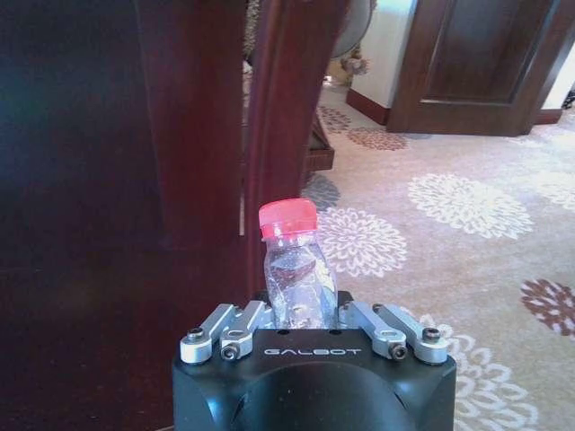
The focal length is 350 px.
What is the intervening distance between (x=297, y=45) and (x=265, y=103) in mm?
61

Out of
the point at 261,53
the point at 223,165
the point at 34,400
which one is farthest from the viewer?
the point at 223,165

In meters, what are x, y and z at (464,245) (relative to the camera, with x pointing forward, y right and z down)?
(1.084, 0.561, 0.086)

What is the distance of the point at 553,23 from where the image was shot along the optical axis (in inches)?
66.23

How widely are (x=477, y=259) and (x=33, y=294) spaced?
1.119 m

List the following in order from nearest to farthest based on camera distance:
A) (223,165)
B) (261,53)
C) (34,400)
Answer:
(261,53) → (34,400) → (223,165)

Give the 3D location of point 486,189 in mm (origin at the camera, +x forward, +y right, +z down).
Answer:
(1408, 820, -114)

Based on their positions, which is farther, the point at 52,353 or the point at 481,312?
the point at 481,312

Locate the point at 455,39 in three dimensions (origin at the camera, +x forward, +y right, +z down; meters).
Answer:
(1.644, 0.811, -0.843)

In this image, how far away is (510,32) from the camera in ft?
5.515

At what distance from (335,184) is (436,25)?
3.145 feet

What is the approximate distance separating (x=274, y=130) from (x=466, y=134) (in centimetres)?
188.4

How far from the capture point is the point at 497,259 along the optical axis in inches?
41.18

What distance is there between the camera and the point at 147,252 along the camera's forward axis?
2.618 ft

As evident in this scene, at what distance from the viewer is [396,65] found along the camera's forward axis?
5.778ft

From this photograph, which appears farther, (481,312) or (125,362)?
(481,312)

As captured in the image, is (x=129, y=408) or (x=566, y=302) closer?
(x=129, y=408)

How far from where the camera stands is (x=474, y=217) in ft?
4.017

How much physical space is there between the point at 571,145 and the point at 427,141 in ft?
3.047

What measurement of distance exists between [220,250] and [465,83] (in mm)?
1618

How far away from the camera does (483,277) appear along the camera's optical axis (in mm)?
971

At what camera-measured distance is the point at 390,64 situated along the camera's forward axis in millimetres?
1820

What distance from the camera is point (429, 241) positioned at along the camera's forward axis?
108.3cm
